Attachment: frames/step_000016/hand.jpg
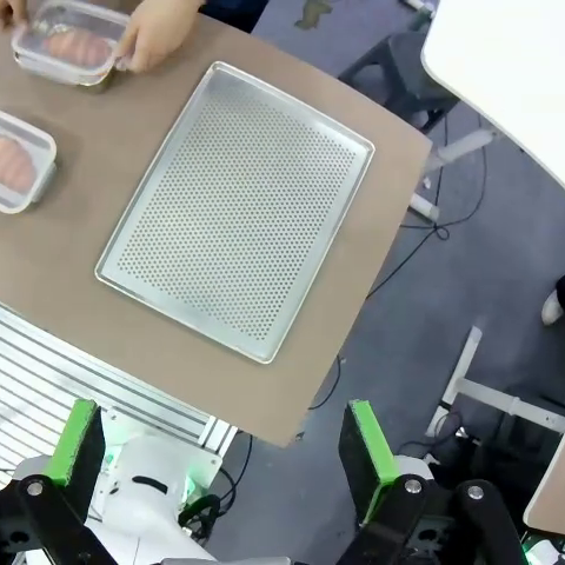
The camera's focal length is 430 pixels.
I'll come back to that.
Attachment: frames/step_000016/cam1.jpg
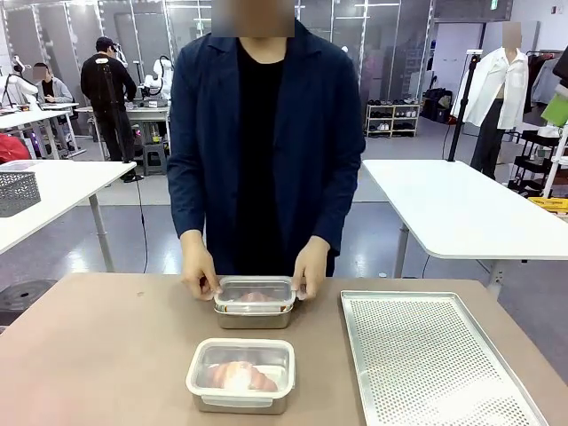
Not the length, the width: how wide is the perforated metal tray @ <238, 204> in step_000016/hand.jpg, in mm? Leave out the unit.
307
